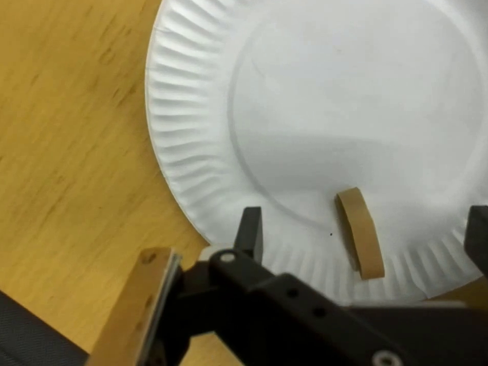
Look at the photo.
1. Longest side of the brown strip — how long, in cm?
Approximately 5.7 cm
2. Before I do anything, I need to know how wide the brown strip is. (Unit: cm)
Approximately 1.5 cm
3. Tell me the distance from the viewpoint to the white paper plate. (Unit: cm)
Approximately 19.9 cm
